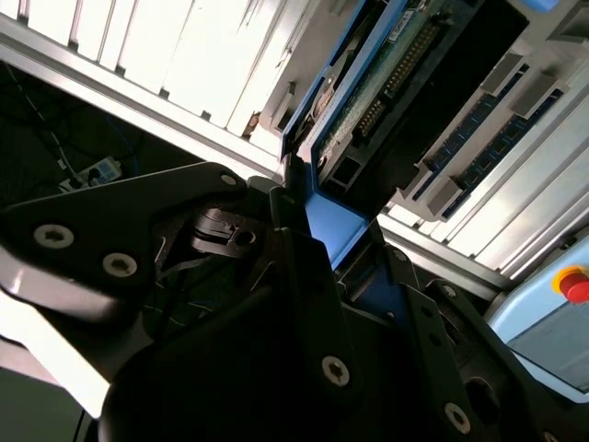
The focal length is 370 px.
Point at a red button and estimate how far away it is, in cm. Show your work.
Pixel: (573, 285)
Opposite edges: (574, 273), (574, 302)
Span in the image = 302 - 273 = 29 px
Real span ≈ 2.9 cm
Distance = focal length * real span / span in the image = 370 * 2.9 / 29 = 37.0 cm
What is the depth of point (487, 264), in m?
0.407
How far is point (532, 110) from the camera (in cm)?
29.1
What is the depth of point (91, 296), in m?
0.064
